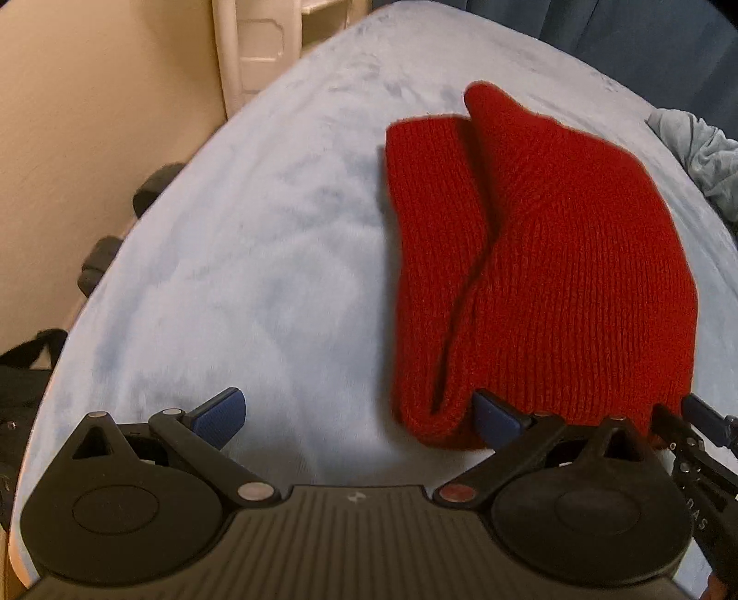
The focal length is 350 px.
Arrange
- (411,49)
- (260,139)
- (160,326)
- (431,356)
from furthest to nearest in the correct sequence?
1. (411,49)
2. (260,139)
3. (160,326)
4. (431,356)

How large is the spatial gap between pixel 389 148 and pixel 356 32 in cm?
48.0

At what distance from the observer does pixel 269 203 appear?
24.4 centimetres

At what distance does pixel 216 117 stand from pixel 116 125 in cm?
40.0

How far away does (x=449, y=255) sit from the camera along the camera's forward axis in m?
0.181

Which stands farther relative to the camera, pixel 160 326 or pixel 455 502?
pixel 160 326

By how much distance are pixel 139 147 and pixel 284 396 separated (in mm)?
774

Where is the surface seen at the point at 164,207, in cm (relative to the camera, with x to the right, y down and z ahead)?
(-15.9, -8.0, 23.9)

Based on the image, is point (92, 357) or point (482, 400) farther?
point (92, 357)

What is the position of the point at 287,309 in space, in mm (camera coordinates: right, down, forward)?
(-43, 3, 201)

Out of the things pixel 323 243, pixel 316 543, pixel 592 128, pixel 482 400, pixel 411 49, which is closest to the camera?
pixel 316 543

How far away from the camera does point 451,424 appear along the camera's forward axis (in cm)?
13.7

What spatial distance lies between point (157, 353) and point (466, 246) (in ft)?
0.628

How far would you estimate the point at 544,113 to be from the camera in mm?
415

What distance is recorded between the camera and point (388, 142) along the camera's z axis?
0.860 feet

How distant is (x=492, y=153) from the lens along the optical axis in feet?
0.672

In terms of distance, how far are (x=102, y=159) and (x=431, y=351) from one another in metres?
0.754

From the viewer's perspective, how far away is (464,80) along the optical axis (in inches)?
16.94

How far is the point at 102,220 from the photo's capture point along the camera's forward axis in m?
0.577

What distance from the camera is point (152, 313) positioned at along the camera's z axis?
7.54 inches

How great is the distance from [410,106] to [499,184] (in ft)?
0.728

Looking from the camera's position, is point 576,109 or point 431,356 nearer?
point 431,356

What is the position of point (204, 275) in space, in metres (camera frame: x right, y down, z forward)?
(-0.102, -0.019, 0.209)
